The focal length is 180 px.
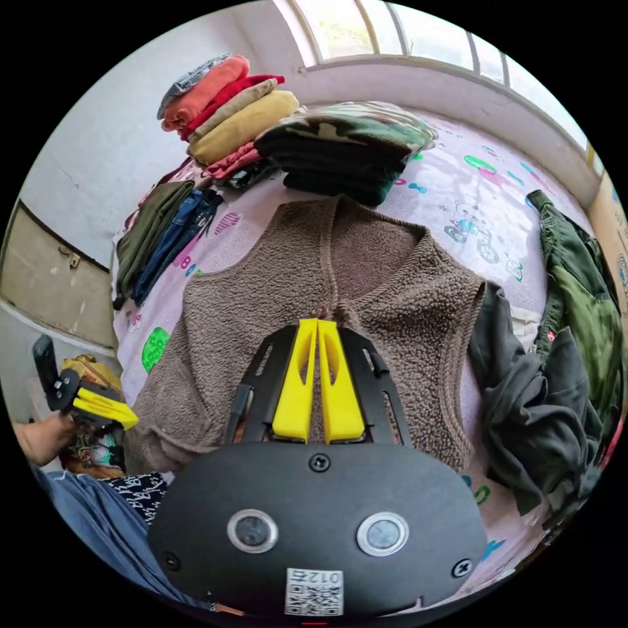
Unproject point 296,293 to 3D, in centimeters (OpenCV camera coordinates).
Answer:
(-3.0, -4.1, 26.6)

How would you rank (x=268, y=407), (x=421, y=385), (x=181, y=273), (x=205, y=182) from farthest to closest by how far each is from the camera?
(x=205, y=182)
(x=181, y=273)
(x=421, y=385)
(x=268, y=407)

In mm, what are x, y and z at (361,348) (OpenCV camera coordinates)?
(23, 14, 93)

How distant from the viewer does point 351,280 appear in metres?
0.266

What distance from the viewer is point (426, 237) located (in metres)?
0.241

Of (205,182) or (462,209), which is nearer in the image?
(462,209)

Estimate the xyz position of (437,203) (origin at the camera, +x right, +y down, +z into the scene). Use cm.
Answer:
(26.4, -25.7, 30.0)

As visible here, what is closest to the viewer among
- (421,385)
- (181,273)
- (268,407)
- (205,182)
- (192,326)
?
(268,407)

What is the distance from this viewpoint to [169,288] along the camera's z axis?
38.7cm

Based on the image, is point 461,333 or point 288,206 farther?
point 288,206

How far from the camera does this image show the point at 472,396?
0.628ft

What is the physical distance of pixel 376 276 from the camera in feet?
0.859

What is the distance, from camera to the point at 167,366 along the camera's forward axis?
27.7cm

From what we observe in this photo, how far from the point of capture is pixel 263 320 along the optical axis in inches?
10.36

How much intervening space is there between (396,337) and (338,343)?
0.501ft

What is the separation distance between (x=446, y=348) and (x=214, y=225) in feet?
1.930

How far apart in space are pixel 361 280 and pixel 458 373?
7.52 inches

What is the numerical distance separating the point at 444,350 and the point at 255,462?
0.238 meters

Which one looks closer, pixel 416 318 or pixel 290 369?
pixel 290 369

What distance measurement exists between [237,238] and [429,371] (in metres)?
0.447

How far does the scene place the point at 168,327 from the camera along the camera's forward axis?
1.095 feet

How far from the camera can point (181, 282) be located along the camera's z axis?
14.90 inches

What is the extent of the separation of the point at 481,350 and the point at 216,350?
396 millimetres
